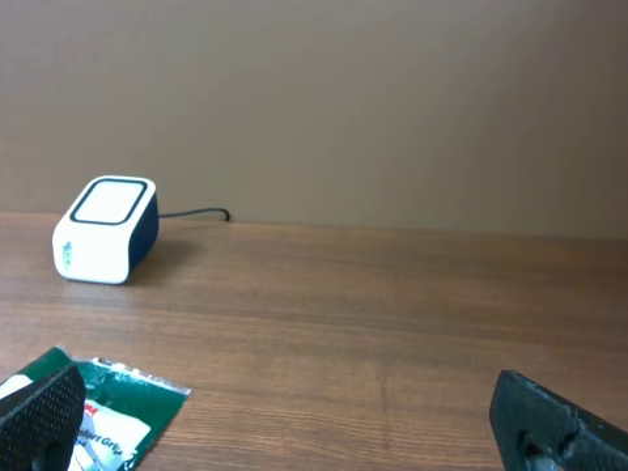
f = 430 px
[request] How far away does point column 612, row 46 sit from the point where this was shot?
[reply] roughly 53.9 cm
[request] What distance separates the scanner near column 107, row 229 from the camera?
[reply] roughly 44.7 cm
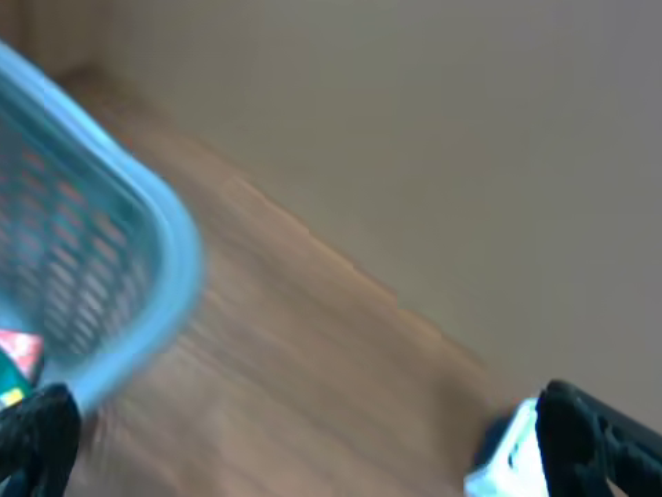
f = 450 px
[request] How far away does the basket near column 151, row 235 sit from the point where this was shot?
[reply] roughly 24.7 cm
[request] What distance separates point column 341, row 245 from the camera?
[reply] roughly 66.8 cm
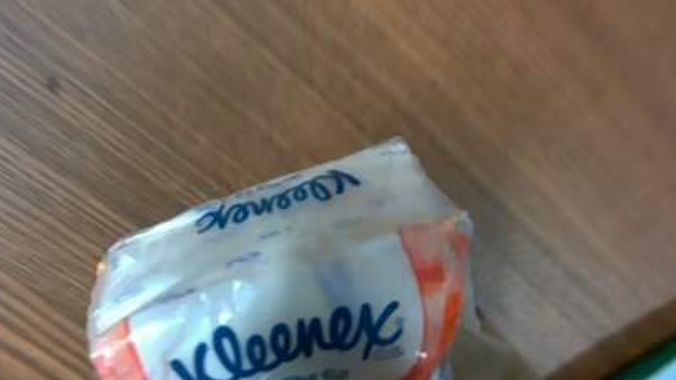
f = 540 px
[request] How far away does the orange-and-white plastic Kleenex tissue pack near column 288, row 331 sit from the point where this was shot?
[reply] roughly 6.5 cm
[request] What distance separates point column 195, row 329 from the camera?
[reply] roughly 6.3 cm
